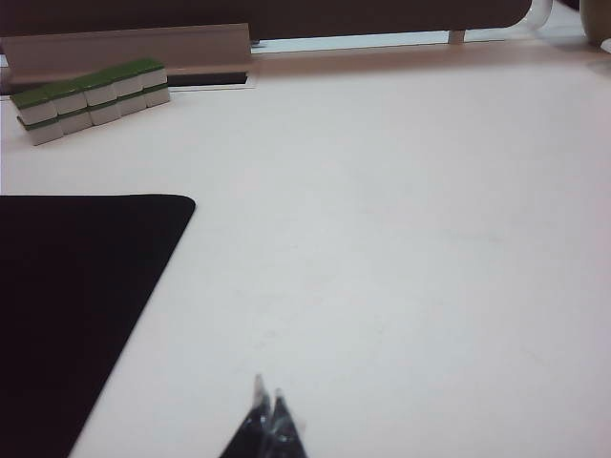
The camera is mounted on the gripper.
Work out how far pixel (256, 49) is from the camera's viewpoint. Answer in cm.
I'd say 72.1 cm.
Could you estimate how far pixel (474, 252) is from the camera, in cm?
Maybe 30.0 cm.
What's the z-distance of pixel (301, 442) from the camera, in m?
Roughly 0.202 m.
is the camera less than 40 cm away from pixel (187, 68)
no
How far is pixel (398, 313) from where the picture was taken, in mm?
Its depth is about 260 mm.
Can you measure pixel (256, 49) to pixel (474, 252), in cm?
They're about 56.2 cm apart.
